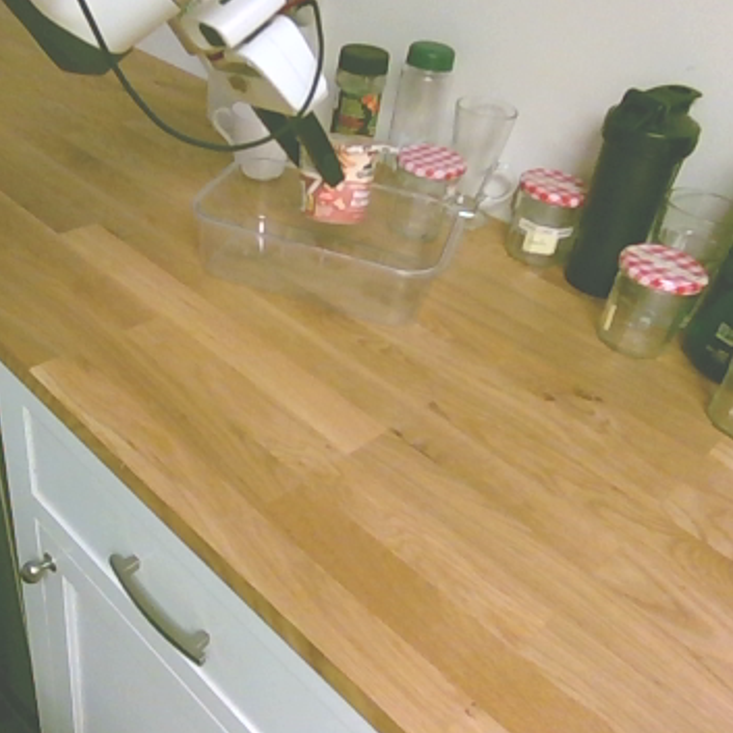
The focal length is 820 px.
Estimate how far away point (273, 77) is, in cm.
67.5
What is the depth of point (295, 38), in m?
0.671
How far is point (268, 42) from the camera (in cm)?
66.8
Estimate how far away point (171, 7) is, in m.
0.620
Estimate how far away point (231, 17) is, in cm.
65.9
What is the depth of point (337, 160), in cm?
79.3
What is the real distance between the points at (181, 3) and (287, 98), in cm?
11.6
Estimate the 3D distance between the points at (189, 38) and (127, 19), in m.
0.113
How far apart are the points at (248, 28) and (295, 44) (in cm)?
4.2
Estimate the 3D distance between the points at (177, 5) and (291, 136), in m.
0.231
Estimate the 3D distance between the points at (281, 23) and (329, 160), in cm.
15.3
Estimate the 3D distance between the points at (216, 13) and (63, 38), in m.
0.137
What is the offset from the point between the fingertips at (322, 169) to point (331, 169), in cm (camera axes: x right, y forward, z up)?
0.6, -3.5, -0.8
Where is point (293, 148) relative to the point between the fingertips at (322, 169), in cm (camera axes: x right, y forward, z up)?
-2.9, 0.8, 2.3
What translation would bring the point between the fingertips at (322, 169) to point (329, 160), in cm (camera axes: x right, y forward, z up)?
0.3, -4.0, -0.2
